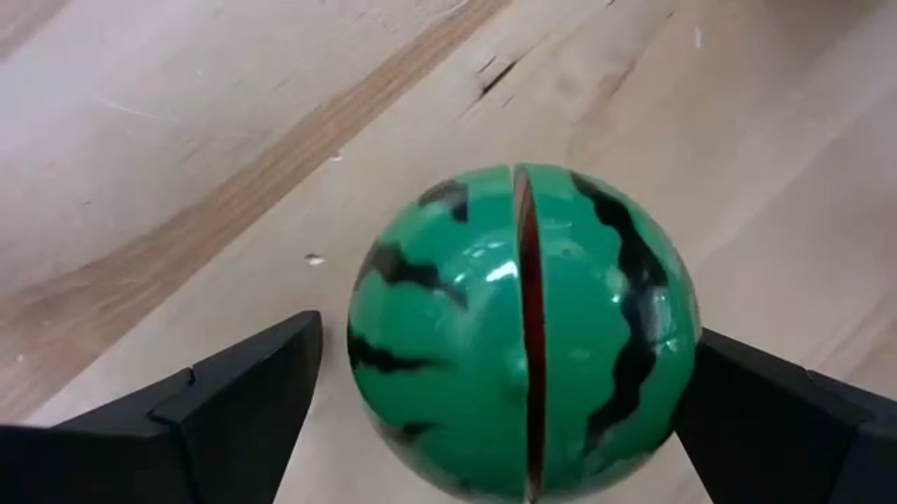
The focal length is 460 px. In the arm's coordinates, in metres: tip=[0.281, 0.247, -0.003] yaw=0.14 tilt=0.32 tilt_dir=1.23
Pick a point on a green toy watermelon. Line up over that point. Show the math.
Green toy watermelon: at (524, 324)
Spot straight below the gripper: (493, 335)
Error right in the picture ~ -0.005 m (measured parallel to the ground, though from here the point appears right of the landing spot)
Error up in the picture ~ 0.012 m
Picture right, in the arm's axes = (cos(yaw), sin(yaw)) = (cos(0.14), sin(0.14)) = (0.990, 0.140)
Picture up, in the arm's axes = (-sin(yaw), cos(yaw)) = (-0.140, 0.990)
Move = error right * picture right + error up * picture up = -0.005 * (0.990, 0.140) + 0.012 * (-0.140, 0.990) = (-0.007, 0.011) m
Goal = tip + move = (0.281, 0.247) + (-0.007, 0.011) = (0.274, 0.258) m
Length of the move = sqrt((-0.007)**2 + 0.011**2) = 0.013 m
Lined up already (within 0.02 m)? 0.013 < 0.02, so yes
